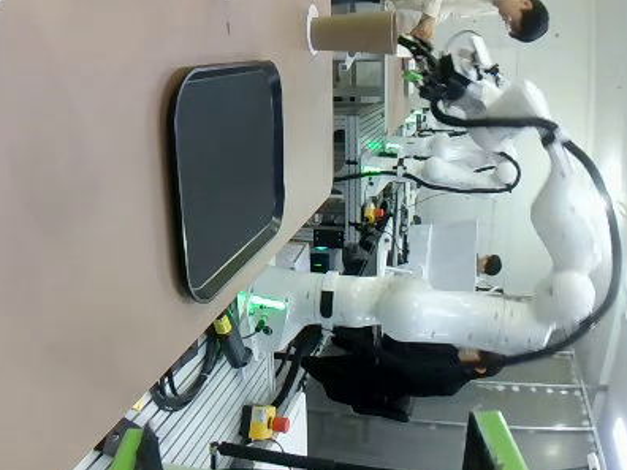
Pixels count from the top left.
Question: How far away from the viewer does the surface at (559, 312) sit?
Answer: 1047 mm

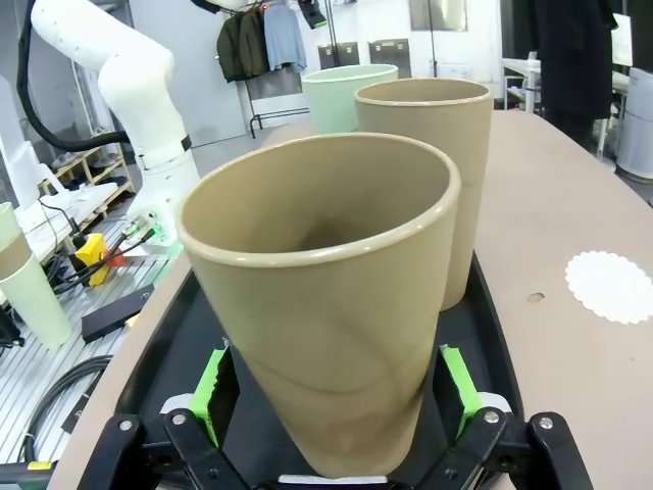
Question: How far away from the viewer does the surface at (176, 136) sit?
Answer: 631 mm

